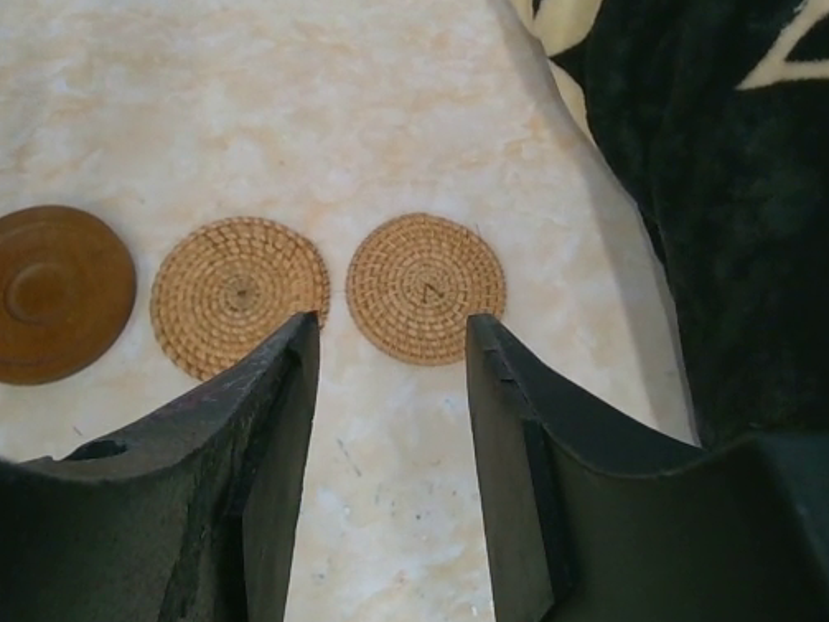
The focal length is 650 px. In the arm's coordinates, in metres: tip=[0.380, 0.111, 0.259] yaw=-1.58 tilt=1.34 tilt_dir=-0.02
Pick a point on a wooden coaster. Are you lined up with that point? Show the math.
Wooden coaster: at (37, 294)
Spot straight below the gripper: (377, 472)
Gap right in the picture ≈ -0.204 m
Gap up in the picture ≈ 0.094 m
Picture right, in the arm's axes = (cos(yaw), sin(yaw)) = (cos(-1.58), sin(-1.58)) = (-0.009, -1.000)
Picture up, in the arm's axes = (-sin(yaw), cos(yaw)) = (1.000, -0.009)
Move = gap right * picture right + gap up * picture up = -0.204 * (-0.009, -1.000) + 0.094 * (1.000, -0.009) = (0.096, 0.203) m
Goal = tip + move = (0.380, 0.111) + (0.096, 0.203) = (0.476, 0.314) m
Distance to move = sqrt(0.096^2 + 0.203^2) = 0.225 m
Lined up (within 0.02 m)? 0.225 >= 0.02, so no
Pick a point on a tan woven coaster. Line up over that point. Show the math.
Tan woven coaster: at (421, 274)
Spot straight below the gripper: (377, 472)
Gap right in the picture ≈ 0.024 m
Gap up in the picture ≈ 0.116 m
Picture right, in the arm's axes = (cos(yaw), sin(yaw)) = (cos(-1.58), sin(-1.58)) = (-0.009, -1.000)
Picture up, in the arm's axes = (-sin(yaw), cos(yaw)) = (1.000, -0.009)
Move = gap right * picture right + gap up * picture up = 0.024 * (-0.009, -1.000) + 0.116 * (1.000, -0.009) = (0.116, -0.025) m
Goal = tip + move = (0.380, 0.111) + (0.116, -0.025) = (0.496, 0.086) m
Distance to move = sqrt(0.116^2 + (-0.025)^2) = 0.119 m
Lined up before the move (within 0.02 m)? 0.119 >= 0.02, so no
